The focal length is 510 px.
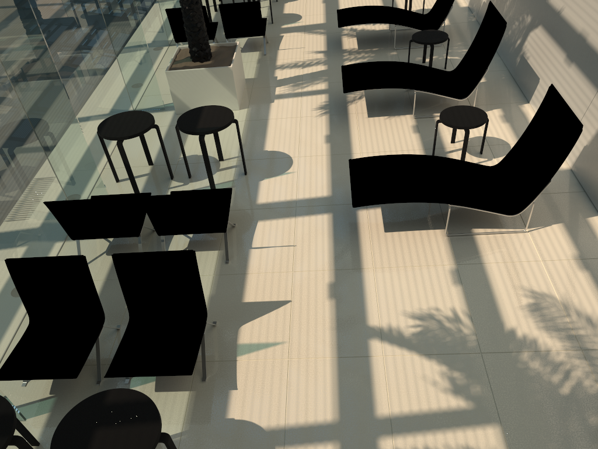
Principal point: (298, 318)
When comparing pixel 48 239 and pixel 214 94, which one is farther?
pixel 214 94

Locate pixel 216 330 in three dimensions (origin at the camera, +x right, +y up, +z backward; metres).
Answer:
(-0.77, -0.10, -4.75)

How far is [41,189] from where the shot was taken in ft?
17.9

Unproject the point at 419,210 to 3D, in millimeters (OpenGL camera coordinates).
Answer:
(1359, 1223, -5739)

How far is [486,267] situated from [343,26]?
592 centimetres

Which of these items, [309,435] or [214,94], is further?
[214,94]

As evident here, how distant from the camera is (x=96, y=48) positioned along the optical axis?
22.5 feet

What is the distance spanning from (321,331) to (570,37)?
5.15m

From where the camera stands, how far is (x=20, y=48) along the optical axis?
15.6 ft

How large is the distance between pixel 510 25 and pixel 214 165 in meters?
5.40

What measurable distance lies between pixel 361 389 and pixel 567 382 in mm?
1630

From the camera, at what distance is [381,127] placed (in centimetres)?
711

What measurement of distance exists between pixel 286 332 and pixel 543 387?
2.19 metres

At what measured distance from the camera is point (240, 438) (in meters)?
3.95

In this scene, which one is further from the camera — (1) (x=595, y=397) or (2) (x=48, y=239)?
(2) (x=48, y=239)

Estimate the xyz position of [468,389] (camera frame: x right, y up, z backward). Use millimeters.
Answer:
(1355, -563, -4080)

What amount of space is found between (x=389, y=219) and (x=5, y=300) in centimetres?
399

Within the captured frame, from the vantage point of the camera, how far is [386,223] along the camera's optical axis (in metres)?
5.64

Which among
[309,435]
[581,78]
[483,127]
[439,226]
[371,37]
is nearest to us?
[309,435]

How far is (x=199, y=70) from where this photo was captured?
7.42 meters

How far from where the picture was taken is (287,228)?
225 inches

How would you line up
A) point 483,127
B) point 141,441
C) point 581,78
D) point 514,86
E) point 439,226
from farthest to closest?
point 514,86 → point 483,127 → point 581,78 → point 439,226 → point 141,441

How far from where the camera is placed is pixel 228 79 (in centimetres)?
751
